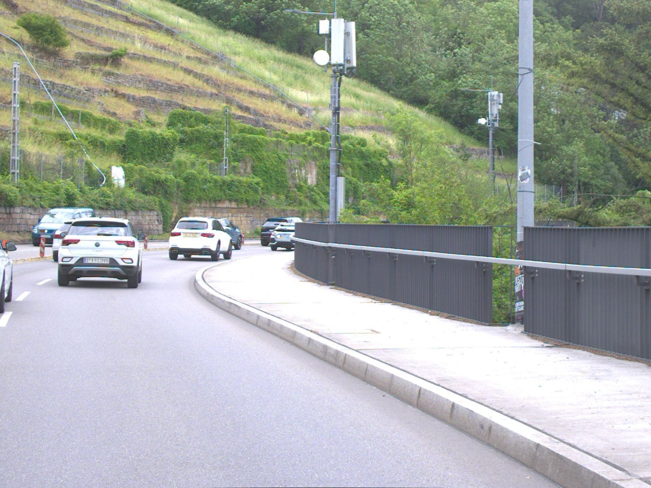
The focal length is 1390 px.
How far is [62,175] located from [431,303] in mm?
53692

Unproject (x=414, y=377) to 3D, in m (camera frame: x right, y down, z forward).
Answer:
(0.78, 1.16, 12.23)

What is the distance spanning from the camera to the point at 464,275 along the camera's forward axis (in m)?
19.8

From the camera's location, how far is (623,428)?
925cm

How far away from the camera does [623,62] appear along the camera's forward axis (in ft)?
97.7

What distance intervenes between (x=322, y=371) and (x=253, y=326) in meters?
5.51

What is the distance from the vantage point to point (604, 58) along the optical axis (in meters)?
29.4

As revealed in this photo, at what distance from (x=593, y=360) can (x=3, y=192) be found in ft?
176

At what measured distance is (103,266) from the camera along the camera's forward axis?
29.9 metres

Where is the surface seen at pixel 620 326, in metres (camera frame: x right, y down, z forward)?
(3.04, 0.85, 14.38)

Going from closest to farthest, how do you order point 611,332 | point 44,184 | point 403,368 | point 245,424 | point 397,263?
1. point 245,424
2. point 403,368
3. point 611,332
4. point 397,263
5. point 44,184

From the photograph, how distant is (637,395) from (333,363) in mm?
4759

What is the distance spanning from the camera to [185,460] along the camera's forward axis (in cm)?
898

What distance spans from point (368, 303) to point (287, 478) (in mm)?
14513

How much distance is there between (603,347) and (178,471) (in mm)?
7189

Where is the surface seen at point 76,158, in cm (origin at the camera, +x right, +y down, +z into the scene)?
(-1394, -475, 7791)

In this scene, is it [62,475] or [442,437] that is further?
[442,437]

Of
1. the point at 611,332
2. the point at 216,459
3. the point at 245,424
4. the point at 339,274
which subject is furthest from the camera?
the point at 339,274

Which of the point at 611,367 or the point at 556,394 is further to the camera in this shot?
the point at 611,367

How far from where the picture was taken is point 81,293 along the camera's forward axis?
2767 centimetres

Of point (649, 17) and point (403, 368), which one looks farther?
point (649, 17)

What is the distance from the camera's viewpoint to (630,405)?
10.3 m

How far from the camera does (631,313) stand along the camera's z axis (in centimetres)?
1406
